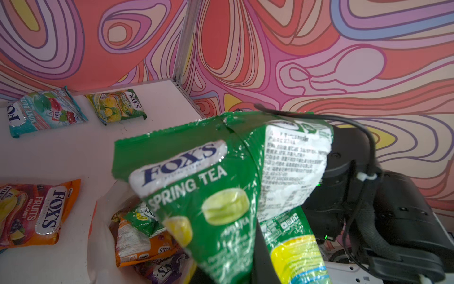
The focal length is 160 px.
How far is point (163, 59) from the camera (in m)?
0.73
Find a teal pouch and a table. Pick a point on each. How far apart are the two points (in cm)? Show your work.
Teal pouch: at (44, 112), depth ≈ 44.0 cm
Table: at (81, 147), depth ≈ 46.3 cm
Offset across the image ≈ 12.3 cm
Depth offset = 46.3 − 44.0 = 2.3 cm
Straight-line distance = √(offset across the image² + depth offset²) = √(12.3² + 2.3²) = 12.5 cm
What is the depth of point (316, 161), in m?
0.09
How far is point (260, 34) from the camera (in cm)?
50.7
